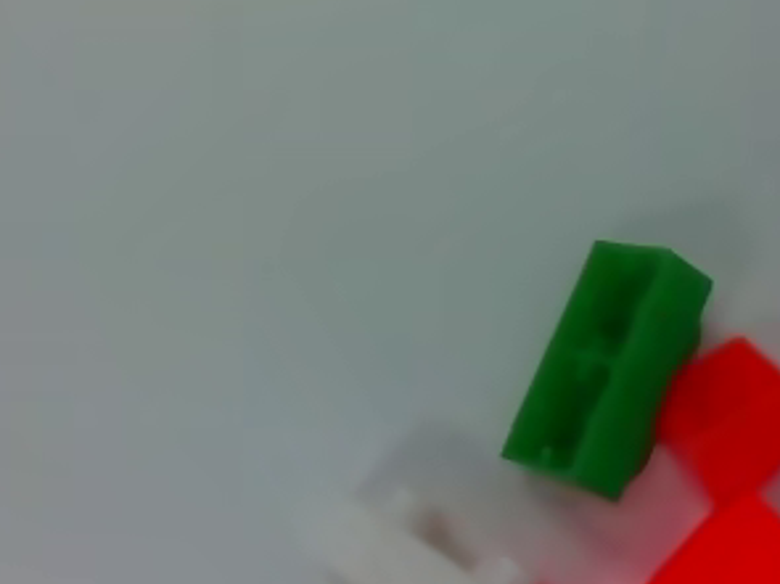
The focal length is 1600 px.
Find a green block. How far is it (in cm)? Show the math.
Pixel: (604, 363)
Opposite edges: (561, 480), (665, 249)
Apparent size = √((665 − 561)² + (480 − 249)²) = 253 px
Physical size ≈ 3.2 cm
Depth = focal length × physical size ÷ apparent size = 1600 × 3.2 ÷ 253 = 20.2 cm
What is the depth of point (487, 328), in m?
0.218
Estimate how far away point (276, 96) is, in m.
0.225
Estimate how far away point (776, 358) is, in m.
0.216
